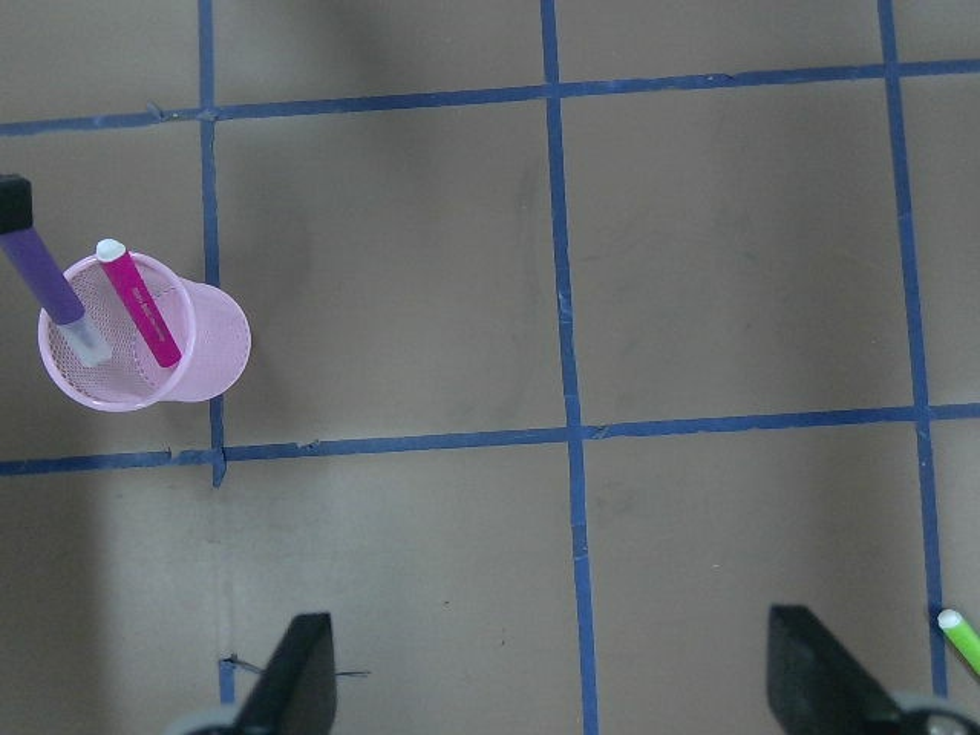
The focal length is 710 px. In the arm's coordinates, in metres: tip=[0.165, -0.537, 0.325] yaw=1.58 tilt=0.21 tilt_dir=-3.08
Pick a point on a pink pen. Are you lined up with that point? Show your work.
Pink pen: at (111, 251)
Spot straight below the gripper: (520, 499)
Error right in the picture: about -0.212 m
Error up in the picture: about 0.142 m
Picture right, in the arm's axes = (cos(yaw), sin(yaw)) = (cos(1.58), sin(1.58)) = (-0.009, 1.000)
Picture up, in the arm's axes = (-sin(yaw), cos(yaw)) = (-1.000, -0.009)
Move = error right * picture right + error up * picture up = -0.212 * (-0.009, 1.000) + 0.142 * (-1.000, -0.009) = (-0.140, -0.213) m
New position = tip + move = (0.165, -0.537) + (-0.140, -0.213) = (0.025, -0.750) m
Length of the move = sqrt((-0.140)^2 + (-0.213)^2) = 0.255 m
Lined up (within 0.02 m)? 0.255 >= 0.02, so no
